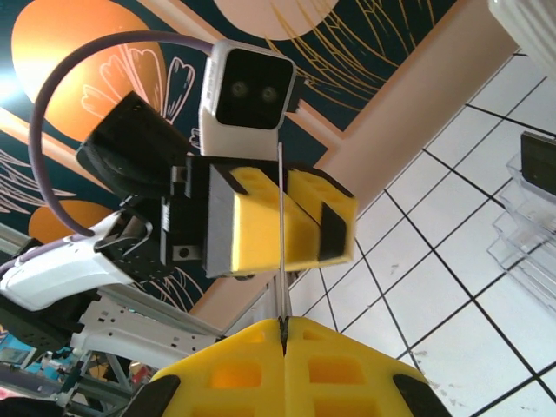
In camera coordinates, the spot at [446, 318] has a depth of forty-one centimetres.
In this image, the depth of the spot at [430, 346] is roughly forty centimetres.
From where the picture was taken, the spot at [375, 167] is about seventy centimetres away.
